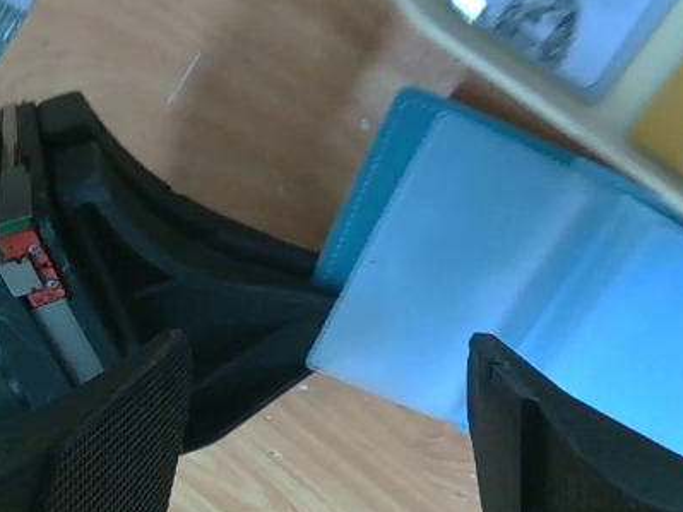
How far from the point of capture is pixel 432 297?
23.2 cm

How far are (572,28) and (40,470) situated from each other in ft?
0.61

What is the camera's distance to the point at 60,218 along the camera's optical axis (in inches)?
6.43

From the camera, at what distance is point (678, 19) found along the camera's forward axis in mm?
202

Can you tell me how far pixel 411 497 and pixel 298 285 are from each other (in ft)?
0.35

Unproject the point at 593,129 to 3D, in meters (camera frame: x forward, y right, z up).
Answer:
(0.195, 0.067, 0.034)

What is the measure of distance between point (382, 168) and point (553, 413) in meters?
0.13

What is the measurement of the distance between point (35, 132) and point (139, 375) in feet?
0.31

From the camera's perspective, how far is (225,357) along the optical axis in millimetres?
223

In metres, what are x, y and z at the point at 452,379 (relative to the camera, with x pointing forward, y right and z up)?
(0.241, 0.037, -0.040)

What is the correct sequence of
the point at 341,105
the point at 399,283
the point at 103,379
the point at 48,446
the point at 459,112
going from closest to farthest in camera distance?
the point at 48,446 < the point at 103,379 < the point at 459,112 < the point at 399,283 < the point at 341,105

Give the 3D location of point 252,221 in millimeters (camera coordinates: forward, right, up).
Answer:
(273, -33, 13)

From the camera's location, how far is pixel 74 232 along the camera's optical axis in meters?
0.17

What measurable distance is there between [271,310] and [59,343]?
6.8cm

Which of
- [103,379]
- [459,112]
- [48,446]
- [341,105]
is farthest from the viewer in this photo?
[341,105]

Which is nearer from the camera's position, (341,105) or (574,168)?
(574,168)

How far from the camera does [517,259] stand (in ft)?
0.74

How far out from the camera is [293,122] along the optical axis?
259 mm

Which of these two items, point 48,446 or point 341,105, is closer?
point 48,446

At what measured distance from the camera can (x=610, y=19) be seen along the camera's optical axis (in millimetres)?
207

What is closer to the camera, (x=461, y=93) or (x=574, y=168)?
(x=574, y=168)

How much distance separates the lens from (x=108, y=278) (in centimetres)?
17.8

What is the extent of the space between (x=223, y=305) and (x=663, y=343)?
0.438 feet
